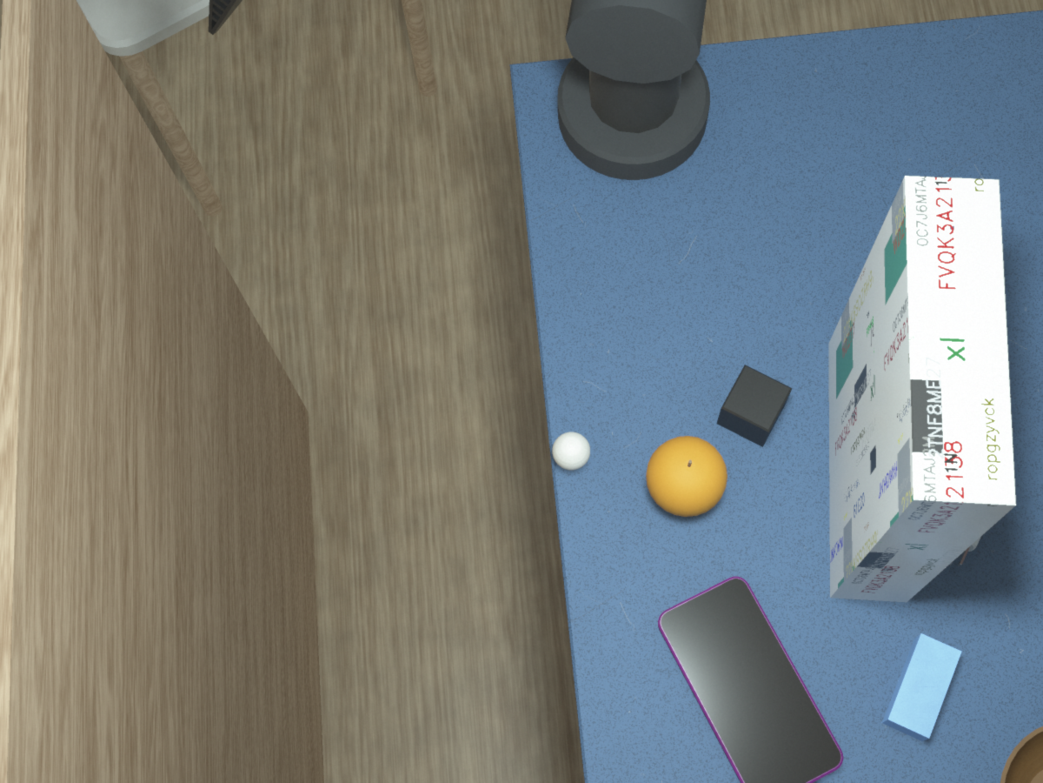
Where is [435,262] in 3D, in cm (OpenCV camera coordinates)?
(-12.7, -19.2, 208.2)

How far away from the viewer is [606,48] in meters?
1.000

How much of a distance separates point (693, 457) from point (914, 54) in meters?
0.428

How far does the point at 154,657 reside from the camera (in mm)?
1115

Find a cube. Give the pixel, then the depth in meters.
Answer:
[754,405], 1.048 meters

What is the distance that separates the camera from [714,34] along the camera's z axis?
86.43 inches

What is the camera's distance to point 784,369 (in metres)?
1.099

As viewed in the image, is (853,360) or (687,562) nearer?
(853,360)

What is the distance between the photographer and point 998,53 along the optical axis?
1.187 metres

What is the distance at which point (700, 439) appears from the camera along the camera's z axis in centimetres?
103.7

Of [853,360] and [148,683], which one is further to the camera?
[148,683]

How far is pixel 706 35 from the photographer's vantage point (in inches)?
86.43

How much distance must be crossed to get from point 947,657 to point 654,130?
46.7 cm

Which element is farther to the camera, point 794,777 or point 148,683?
point 148,683

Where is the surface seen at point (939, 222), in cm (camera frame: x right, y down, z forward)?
(24.8, -10.0, 83.3)

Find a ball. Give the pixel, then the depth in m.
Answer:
[571,451], 1.053 m

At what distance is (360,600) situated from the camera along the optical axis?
1915 millimetres

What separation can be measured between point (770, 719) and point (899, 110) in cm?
51.9

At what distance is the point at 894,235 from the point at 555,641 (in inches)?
44.21
